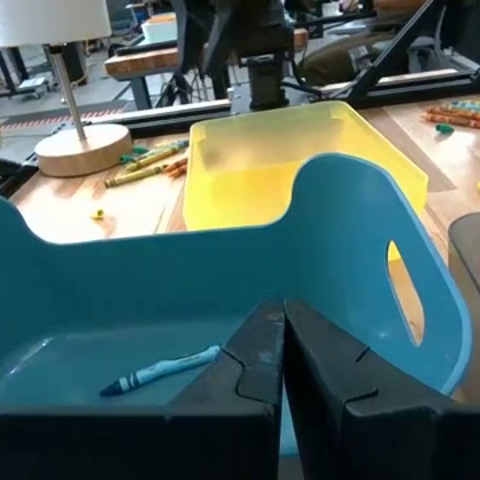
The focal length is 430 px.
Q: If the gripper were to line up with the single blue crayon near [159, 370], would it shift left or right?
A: Left.
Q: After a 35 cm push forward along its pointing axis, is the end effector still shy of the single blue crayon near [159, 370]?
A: Nope.
